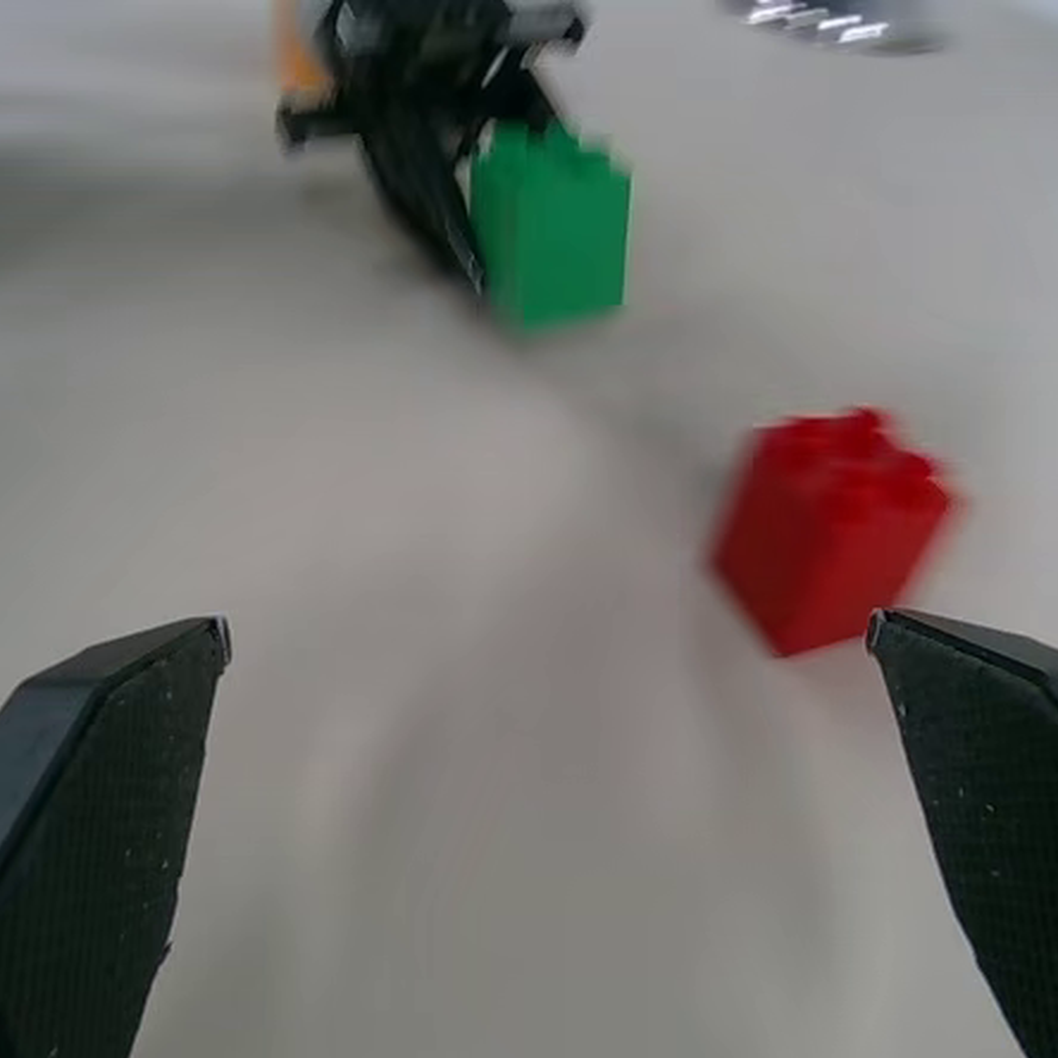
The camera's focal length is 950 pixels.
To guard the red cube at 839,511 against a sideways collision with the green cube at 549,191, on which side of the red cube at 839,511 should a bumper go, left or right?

Left.

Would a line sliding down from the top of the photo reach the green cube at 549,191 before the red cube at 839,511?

Yes.

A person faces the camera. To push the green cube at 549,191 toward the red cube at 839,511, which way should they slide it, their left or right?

Left.

